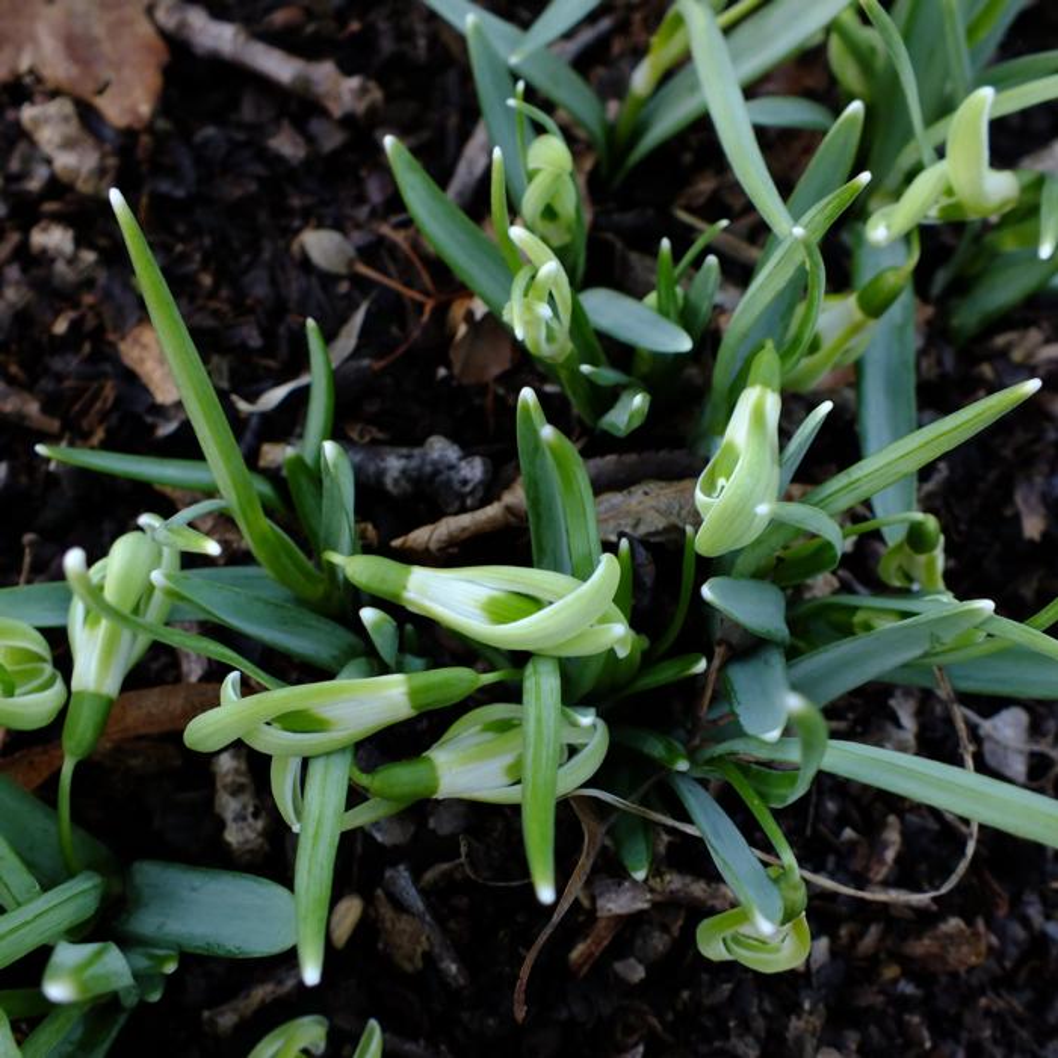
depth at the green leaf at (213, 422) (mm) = 175
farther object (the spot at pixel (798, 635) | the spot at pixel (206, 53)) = spot at pixel (206, 53)
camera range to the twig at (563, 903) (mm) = 183
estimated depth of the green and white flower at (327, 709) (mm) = 168
